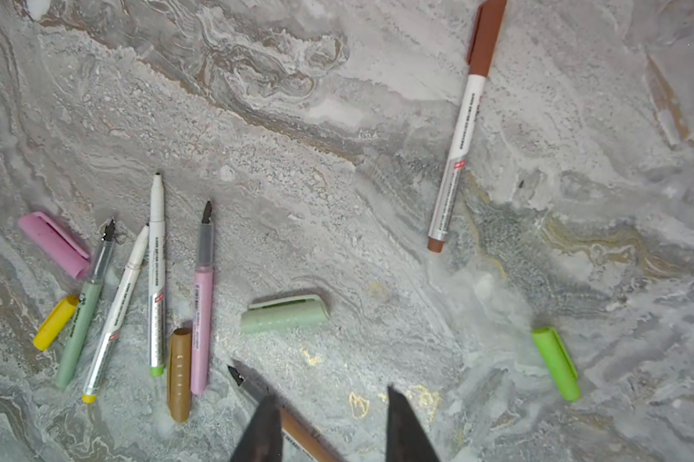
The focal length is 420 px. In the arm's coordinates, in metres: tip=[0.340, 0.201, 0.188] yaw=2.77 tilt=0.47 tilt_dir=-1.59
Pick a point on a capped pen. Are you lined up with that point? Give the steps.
Capped pen: at (465, 125)
Going straight down, the gripper lands at: (372, 257)
Gap right in the picture: about 0.055 m
Gap up in the picture: about 0.076 m
Picture right, in the arm's axes = (cos(yaw), sin(yaw)) = (cos(2.77), sin(2.77)) = (-0.932, 0.363)
Picture up, in the arm's axes = (-sin(yaw), cos(yaw)) = (-0.363, -0.932)
Move = gap right * picture right + gap up * picture up = 0.055 * (-0.932, 0.363) + 0.076 * (-0.363, -0.932) = (-0.079, -0.051) m
Target = tip + move = (0.340, 0.201) + (-0.079, -0.051) = (0.261, 0.150) m
Length of the move = sqrt((-0.079)^2 + (-0.051)^2) = 0.094 m
Lined up (within 0.02 m)? 0.094 >= 0.02, so no
